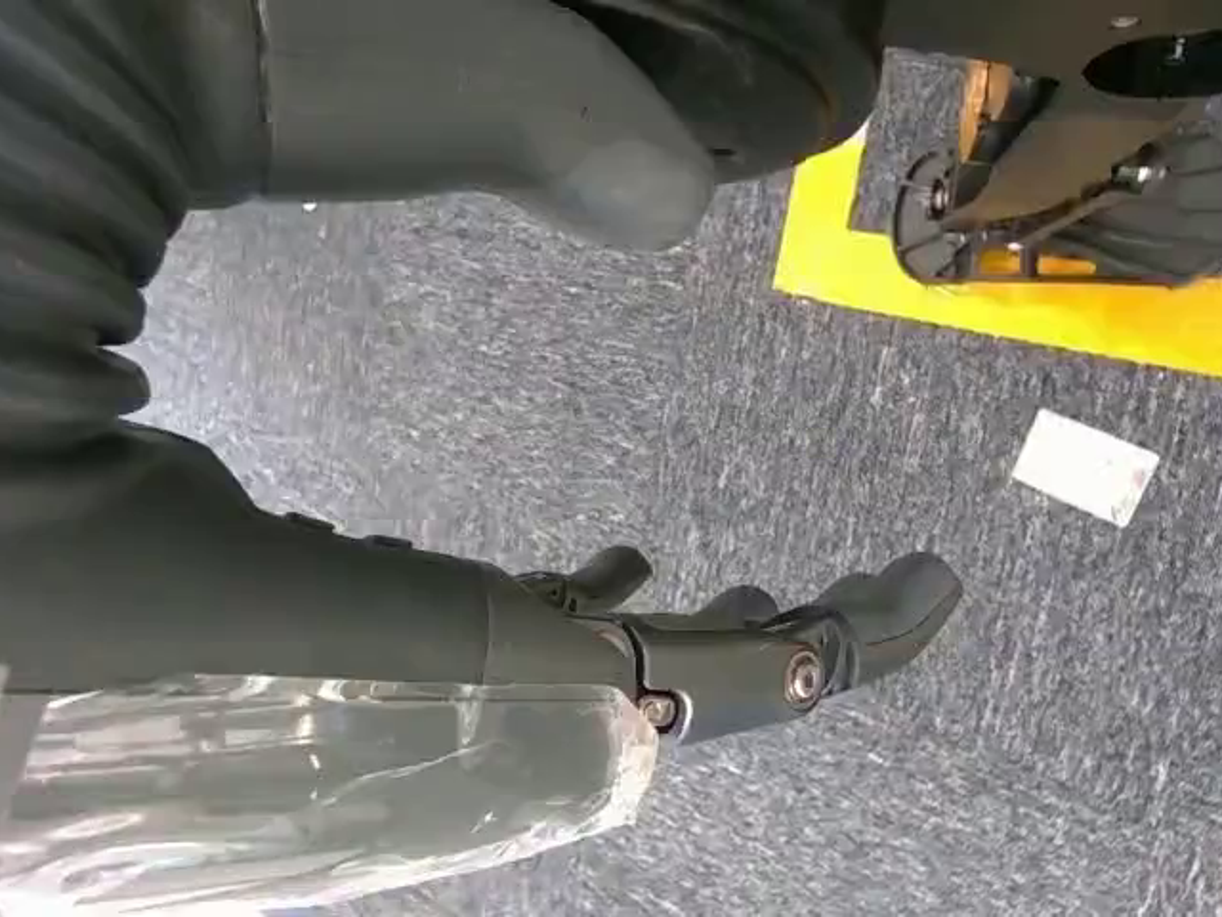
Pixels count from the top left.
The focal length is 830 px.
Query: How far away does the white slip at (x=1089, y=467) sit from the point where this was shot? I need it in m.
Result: 0.56 meters
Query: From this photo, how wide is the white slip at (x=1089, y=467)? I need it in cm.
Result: 5 centimeters
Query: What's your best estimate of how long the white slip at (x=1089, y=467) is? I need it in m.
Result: 0.08 meters
